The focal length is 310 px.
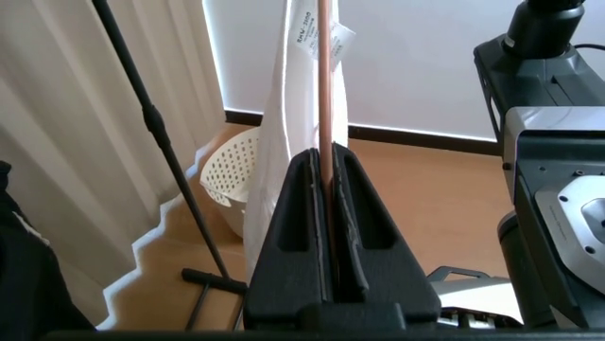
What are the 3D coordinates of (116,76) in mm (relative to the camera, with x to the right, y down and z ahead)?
(-553, -287, 921)

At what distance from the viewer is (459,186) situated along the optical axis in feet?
4.436

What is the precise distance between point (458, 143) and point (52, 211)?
1.571m

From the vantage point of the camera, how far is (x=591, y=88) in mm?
430

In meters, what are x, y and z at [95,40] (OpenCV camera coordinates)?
(-0.554, -0.355, 0.824)

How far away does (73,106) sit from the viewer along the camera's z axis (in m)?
0.798

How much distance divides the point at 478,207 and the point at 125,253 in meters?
1.409

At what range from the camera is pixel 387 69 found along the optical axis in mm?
1295

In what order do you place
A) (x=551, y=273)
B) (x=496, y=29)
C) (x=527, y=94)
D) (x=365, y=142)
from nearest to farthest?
(x=551, y=273) → (x=527, y=94) → (x=496, y=29) → (x=365, y=142)

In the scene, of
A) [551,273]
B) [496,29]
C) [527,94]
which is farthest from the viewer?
[496,29]

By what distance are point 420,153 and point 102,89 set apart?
1.330 m

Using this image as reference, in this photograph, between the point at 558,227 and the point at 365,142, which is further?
the point at 365,142

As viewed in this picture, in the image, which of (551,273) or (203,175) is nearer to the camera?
(551,273)

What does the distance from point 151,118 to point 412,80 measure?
110.1 centimetres

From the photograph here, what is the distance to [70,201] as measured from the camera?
848 millimetres

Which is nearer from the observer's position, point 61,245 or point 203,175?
point 61,245

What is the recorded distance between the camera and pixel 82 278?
3.119 ft

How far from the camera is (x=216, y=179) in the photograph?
120.1cm

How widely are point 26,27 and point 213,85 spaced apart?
90.7cm

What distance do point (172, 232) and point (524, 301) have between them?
1.241 m

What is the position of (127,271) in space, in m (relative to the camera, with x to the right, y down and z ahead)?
(-0.647, 0.379, 1.144)

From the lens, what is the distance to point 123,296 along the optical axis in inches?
43.93

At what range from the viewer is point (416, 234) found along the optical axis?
1215 mm
